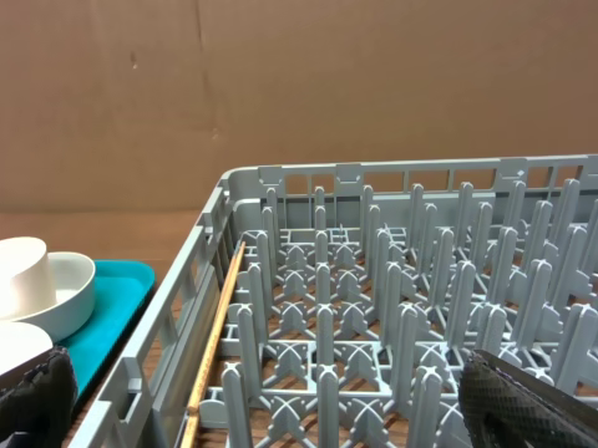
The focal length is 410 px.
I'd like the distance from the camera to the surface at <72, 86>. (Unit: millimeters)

563 mm

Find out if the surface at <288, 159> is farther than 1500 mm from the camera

No

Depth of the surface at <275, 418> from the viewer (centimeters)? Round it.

26 cm

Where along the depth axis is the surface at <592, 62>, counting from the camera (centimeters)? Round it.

54 cm

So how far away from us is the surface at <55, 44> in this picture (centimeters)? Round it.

54 cm

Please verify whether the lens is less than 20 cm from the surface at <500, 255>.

No

